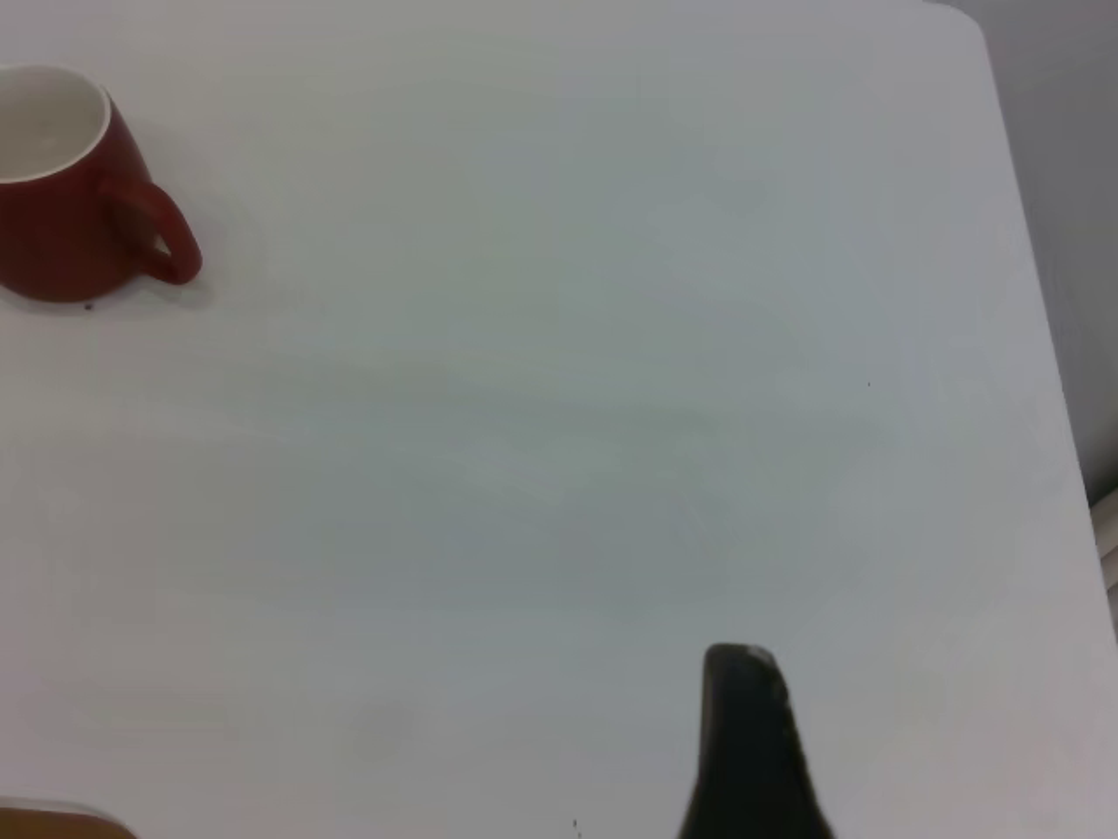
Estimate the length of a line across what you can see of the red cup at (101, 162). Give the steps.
Physical size ≈ 10.4 cm
Endpoints: (101, 86), (101, 296)
Size in pixels = 296 - 86 = 210 px
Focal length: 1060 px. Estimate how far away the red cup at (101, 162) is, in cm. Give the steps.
Depth = focal length * physical size / size in pixels = 1060 * 10.4 / 210 = 52.5 cm
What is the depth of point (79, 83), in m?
0.509
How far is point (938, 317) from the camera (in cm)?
58.8
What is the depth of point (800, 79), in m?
0.677
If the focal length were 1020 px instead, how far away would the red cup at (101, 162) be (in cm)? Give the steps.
Depth = focal length * physical size / size in pixels = 1020 * 10.4 / 210 = 50.5 cm
